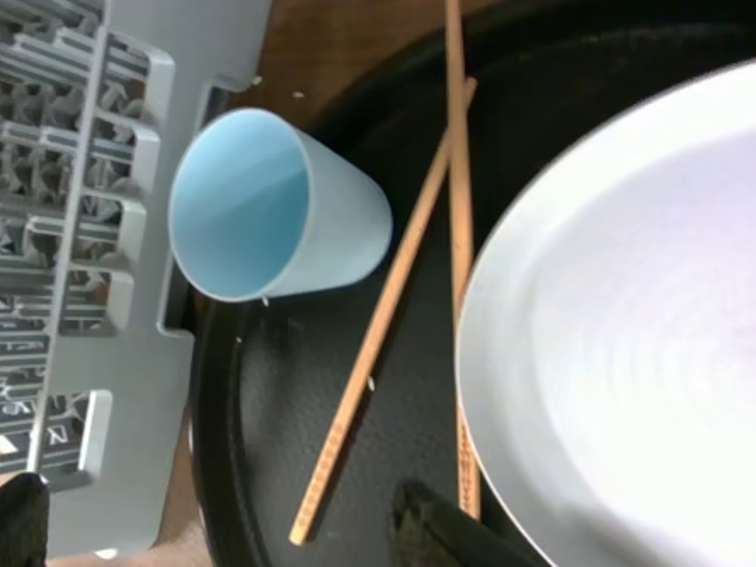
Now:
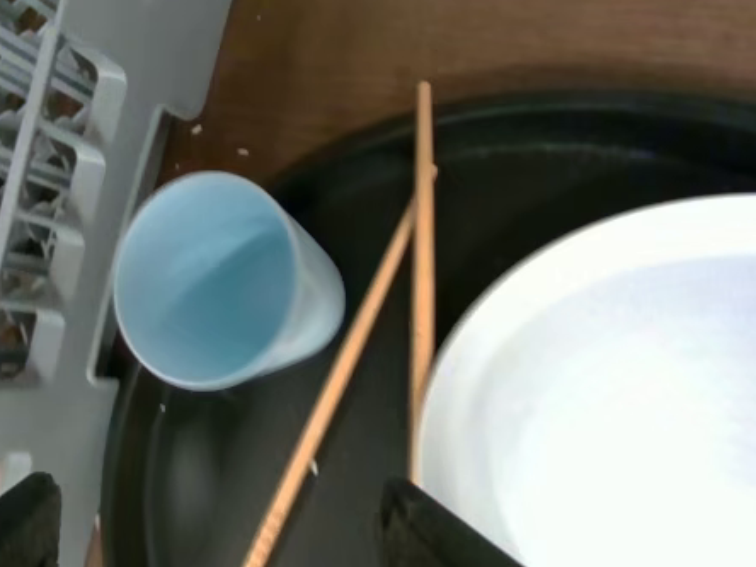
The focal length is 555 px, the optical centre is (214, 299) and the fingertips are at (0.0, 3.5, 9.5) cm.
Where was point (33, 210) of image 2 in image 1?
[113, 185]
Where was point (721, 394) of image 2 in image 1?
out of view
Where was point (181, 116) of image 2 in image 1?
[232, 89]
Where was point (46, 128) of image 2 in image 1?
[105, 116]
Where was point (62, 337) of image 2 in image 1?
[132, 294]
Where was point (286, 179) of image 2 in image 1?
[328, 114]
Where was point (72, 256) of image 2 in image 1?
[136, 223]
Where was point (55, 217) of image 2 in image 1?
[124, 191]
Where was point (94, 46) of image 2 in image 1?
[142, 39]
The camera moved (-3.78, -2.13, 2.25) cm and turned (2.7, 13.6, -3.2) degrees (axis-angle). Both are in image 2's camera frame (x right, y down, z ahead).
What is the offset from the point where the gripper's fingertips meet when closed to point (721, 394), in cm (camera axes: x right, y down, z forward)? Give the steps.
Same point in image 1: out of view, so can't triangulate
Estimated depth ~ 18.5 cm
Right of the camera ~ 17.1 cm
Down from the camera ~ 3.2 cm
Offset = (right, down, depth) - fingertips = (17.1, 3.2, 18.5) - (0.0, 3.5, 9.5) = (17.1, -0.3, 9.0) cm
Would the fingertips close on that exact spot? no
